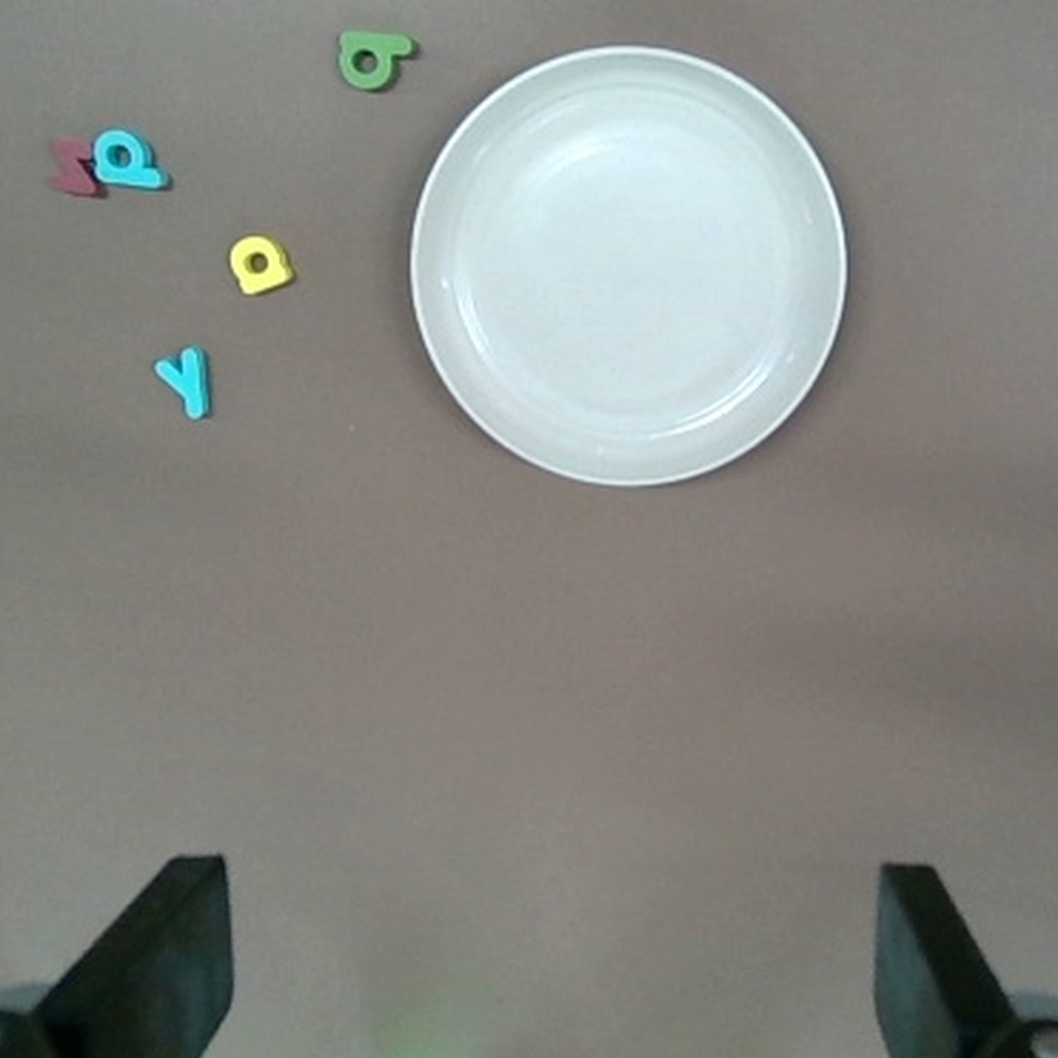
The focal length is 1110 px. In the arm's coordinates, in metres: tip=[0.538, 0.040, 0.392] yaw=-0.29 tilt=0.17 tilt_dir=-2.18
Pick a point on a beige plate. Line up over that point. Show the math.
Beige plate: at (634, 81)
Going straight down, the gripper lands at: (648, 391)
Gap right in the image ≈ -0.005 m
Gap up in the image ≈ 0.143 m
Image right, in the arm's axes = (cos(yaw), sin(yaw)) = (cos(-0.29), sin(-0.29)) = (0.958, -0.286)
Image up, in the arm's axes = (-sin(yaw), cos(yaw)) = (0.286, 0.958)
Move = gap right * image right + gap up * image up = -0.005 * (0.958, -0.286) + 0.143 * (0.286, 0.958) = (0.036, 0.138) m
Goal = tip + move = (0.538, 0.040) + (0.036, 0.138) = (0.574, 0.178) m
Length of the move = sqrt(0.036^2 + 0.138^2) = 0.143 m
Lined up before moving (within 0.02 m)? 0.143 >= 0.02, so no
